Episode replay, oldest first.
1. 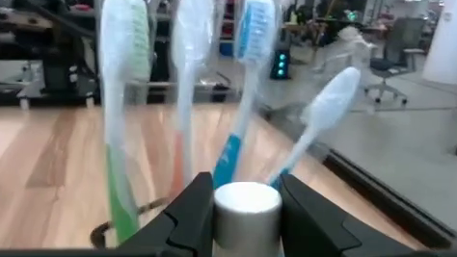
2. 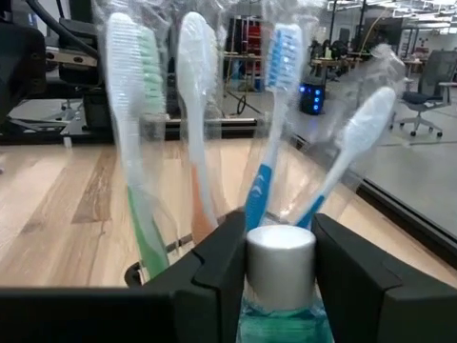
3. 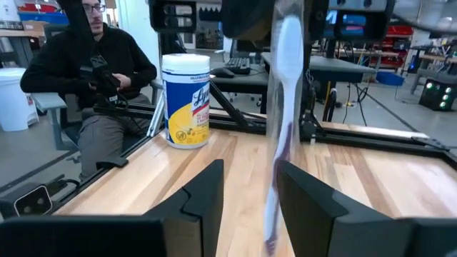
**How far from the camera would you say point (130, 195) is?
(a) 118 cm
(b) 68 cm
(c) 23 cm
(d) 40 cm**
(d)

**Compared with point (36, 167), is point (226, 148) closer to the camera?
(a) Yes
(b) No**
(a)

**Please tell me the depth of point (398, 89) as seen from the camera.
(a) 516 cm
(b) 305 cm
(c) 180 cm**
(a)

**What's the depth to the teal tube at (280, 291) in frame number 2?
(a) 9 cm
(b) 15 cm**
(a)

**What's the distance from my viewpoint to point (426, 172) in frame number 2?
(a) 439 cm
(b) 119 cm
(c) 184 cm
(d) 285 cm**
(d)

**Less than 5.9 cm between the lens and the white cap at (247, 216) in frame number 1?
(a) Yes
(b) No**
(b)

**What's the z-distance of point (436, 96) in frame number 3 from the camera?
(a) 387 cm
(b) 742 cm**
(a)

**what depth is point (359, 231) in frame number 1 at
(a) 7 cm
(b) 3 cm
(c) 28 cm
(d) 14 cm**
(a)

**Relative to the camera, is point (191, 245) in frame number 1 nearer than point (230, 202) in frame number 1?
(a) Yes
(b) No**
(a)

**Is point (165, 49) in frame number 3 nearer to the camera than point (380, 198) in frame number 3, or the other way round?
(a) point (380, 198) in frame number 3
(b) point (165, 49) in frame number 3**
(a)

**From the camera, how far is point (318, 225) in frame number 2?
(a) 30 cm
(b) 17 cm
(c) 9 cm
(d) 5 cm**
(c)

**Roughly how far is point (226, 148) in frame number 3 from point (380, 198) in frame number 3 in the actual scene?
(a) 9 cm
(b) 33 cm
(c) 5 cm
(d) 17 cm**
(b)

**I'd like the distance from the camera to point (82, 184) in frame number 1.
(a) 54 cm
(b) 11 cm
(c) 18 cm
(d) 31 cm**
(d)

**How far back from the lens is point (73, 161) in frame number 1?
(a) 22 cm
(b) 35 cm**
(b)

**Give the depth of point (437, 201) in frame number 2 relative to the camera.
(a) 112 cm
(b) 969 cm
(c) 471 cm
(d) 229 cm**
(d)

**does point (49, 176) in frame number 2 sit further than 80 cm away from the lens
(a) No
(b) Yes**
(a)

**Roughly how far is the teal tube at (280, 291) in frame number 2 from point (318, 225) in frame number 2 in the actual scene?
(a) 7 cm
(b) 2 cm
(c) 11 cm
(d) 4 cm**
(b)

